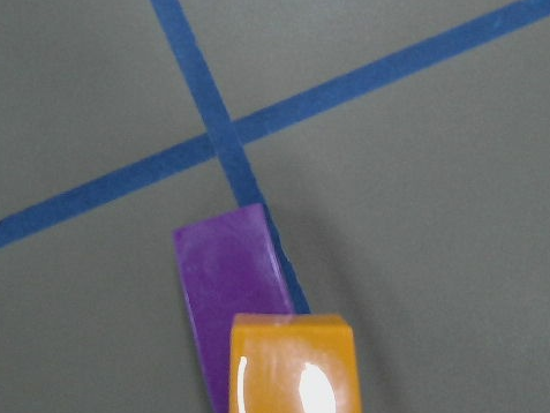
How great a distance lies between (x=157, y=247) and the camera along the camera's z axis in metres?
0.197

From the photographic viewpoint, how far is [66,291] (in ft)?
0.645

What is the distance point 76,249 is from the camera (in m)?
0.197

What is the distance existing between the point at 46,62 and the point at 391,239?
14.6 centimetres

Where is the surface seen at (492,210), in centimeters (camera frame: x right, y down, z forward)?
(7.8, 0.1, 19.6)

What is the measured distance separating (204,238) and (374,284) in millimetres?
64

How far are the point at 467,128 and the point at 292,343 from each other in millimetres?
110

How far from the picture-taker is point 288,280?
0.641ft

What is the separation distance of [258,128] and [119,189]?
0.057 meters

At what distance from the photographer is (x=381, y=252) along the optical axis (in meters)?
0.196

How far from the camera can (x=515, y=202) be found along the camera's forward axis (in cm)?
19.6

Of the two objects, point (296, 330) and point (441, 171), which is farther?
point (441, 171)

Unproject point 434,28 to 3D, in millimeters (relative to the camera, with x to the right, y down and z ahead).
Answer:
(59, -66, 198)

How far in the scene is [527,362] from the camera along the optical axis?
0.195m

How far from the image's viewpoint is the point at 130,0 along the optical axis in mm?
199

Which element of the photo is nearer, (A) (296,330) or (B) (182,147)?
(A) (296,330)

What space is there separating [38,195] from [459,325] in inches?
6.35

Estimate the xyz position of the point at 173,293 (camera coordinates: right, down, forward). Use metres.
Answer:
(-0.037, 0.032, 0.196)

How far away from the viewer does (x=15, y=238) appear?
0.197 m

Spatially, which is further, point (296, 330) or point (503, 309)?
point (503, 309)

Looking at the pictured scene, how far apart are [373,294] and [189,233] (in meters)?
0.069
